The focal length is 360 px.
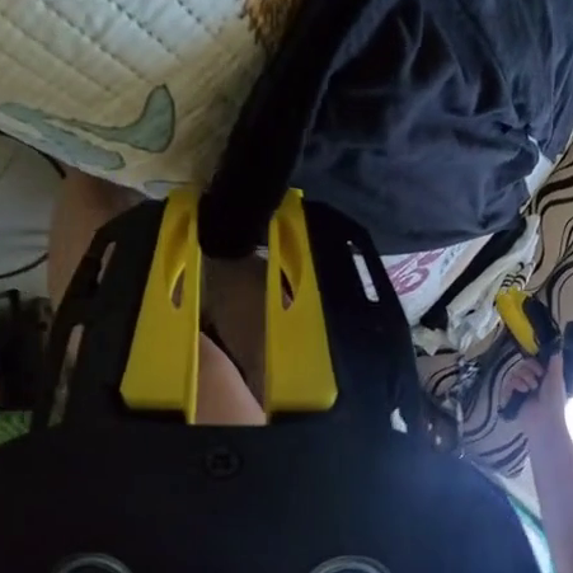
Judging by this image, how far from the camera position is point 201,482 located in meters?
0.05

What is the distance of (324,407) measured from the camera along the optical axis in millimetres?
71

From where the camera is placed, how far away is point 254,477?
0.176 ft

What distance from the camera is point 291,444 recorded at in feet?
0.19

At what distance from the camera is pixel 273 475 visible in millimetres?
54

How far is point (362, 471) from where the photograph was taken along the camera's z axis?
0.184 ft

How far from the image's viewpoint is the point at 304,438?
59mm

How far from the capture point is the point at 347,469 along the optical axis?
5.6 centimetres

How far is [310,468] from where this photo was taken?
0.06m
